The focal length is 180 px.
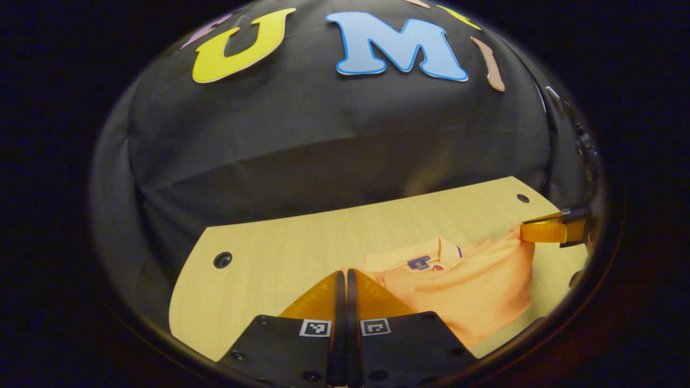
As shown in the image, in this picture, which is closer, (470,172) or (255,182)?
(255,182)

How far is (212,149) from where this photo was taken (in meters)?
0.342

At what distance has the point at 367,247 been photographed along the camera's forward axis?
311 millimetres

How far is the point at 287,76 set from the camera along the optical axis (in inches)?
11.78

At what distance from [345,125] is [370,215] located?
0.241 metres

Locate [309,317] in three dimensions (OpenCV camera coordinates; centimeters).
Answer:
(-2.0, 7.6, 7.3)

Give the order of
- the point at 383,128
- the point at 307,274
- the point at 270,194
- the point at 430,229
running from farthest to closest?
the point at 270,194 > the point at 383,128 > the point at 430,229 > the point at 307,274

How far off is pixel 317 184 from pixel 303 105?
0.723ft

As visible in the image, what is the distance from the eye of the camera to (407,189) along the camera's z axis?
445 millimetres

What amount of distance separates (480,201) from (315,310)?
1.628 ft

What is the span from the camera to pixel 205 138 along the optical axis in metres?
0.326

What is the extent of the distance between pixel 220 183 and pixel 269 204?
0.528 ft

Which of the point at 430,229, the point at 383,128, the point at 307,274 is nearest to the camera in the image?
the point at 307,274

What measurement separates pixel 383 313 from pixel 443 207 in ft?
1.245

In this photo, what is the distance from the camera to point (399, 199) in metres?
0.453

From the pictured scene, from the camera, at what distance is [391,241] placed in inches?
12.41

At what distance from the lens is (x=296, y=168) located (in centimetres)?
39.1

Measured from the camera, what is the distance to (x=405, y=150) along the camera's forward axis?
1.298 feet

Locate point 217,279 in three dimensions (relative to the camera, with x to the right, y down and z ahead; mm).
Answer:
(-265, 195, 244)

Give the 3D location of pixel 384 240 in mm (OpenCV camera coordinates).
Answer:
(78, 95, 321)

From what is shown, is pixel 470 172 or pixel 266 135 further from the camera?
pixel 470 172

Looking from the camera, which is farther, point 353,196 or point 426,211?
point 353,196

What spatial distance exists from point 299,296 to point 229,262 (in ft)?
0.635
